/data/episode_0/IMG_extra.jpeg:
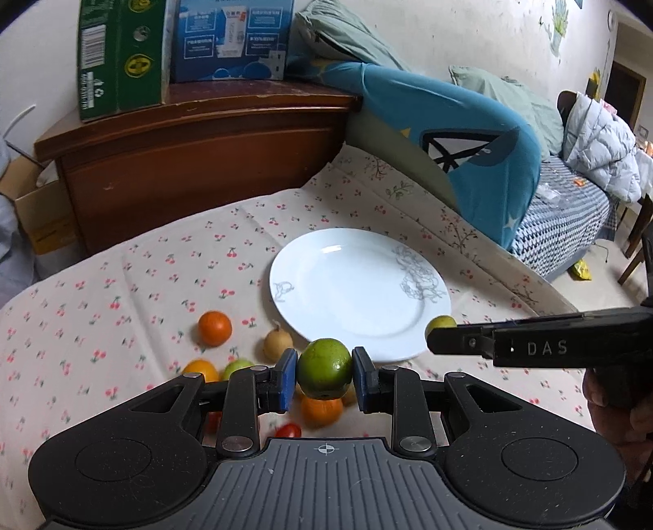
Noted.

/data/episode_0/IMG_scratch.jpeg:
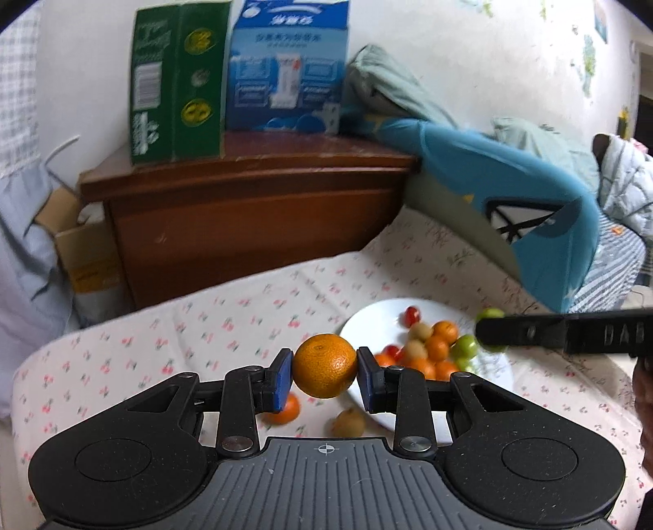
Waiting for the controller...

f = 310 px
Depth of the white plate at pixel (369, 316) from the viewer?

0.365 m.

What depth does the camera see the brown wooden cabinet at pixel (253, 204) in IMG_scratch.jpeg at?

0.393 m.

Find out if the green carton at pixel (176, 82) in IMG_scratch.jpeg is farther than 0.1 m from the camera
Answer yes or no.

Yes.

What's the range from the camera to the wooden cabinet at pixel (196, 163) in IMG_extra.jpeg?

0.385 m.

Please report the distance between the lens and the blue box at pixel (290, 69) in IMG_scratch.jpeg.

0.494 m.

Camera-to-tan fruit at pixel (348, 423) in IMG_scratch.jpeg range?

0.236 m.

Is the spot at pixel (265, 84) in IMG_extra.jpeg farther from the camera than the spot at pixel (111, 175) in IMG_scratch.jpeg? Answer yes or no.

Yes.

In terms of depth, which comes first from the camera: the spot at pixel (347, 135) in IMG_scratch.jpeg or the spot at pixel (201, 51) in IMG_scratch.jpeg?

The spot at pixel (201, 51) in IMG_scratch.jpeg.

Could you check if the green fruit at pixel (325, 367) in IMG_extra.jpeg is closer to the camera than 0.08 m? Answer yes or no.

No.

